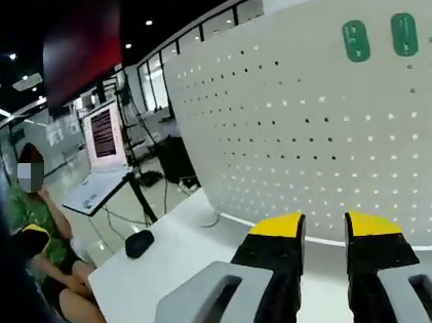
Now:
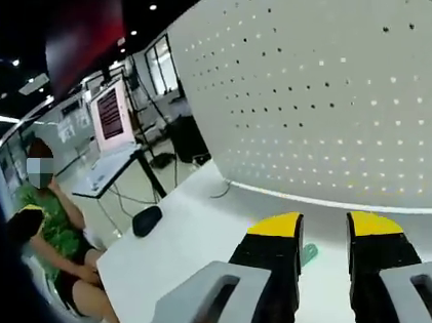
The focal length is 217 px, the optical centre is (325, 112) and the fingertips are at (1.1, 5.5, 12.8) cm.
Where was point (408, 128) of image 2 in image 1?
[384, 181]
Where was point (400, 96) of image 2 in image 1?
[377, 152]
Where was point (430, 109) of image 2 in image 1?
[404, 164]
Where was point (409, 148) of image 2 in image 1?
[384, 196]
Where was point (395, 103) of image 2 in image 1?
[372, 158]
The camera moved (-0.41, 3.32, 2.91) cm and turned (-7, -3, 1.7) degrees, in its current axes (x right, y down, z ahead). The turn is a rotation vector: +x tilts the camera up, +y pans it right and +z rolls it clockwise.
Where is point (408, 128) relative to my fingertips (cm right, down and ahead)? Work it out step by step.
Match in image 1: (384, 181)
Lens distortion: too large to triangulate
Depth by eye ≈ 23.1 cm
Right of the camera ≈ 9.4 cm
Down from the camera ≈ 1.9 cm
Offset = (right, down, depth) − fingertips = (9.4, 1.9, 23.1) − (1.1, 5.5, 12.8) = (8.3, -3.6, 10.3) cm
Between the fingers? no
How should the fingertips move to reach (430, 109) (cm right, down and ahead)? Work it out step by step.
Match in image 1: (404, 164)
Lens distortion: too large to triangulate
Depth by eye ≈ 21.2 cm
Right of the camera ≈ 11.2 cm
Down from the camera ≈ -0.3 cm
Offset = (right, down, depth) − fingertips = (11.2, -0.3, 21.2) − (1.1, 5.5, 12.8) = (10.1, -5.8, 8.4) cm
Between the fingers? no
